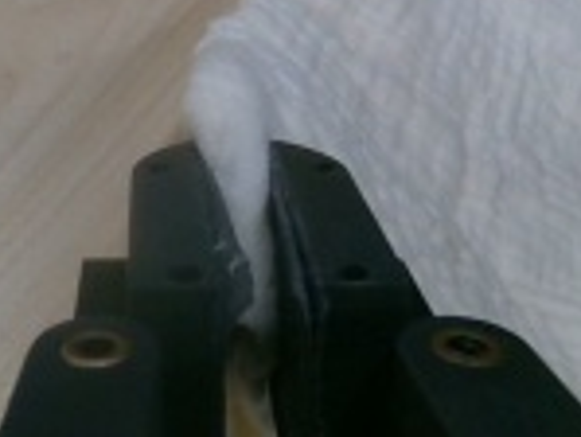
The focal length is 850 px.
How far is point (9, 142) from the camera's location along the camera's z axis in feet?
0.57

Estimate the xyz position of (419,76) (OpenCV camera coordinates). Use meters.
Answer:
(0.033, -0.038, 0.229)

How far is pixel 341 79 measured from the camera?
218 mm

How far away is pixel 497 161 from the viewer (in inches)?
9.09

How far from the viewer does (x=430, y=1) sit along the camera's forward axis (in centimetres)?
24.2

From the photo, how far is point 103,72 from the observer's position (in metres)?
0.20

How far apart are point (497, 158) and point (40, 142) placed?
119 millimetres

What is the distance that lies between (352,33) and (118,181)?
79 millimetres

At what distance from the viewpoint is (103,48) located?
20.0 cm

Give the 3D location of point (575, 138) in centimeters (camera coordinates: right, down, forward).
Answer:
(7.8, -2.3, 25.1)

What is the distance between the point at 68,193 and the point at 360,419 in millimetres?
121

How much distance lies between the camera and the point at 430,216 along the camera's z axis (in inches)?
8.33

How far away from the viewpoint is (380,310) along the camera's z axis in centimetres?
6.9

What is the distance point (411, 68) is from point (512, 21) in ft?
0.15

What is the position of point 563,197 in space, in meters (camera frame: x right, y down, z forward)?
(0.071, -0.006, 0.239)

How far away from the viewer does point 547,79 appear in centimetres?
25.3

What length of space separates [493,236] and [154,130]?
0.09 metres
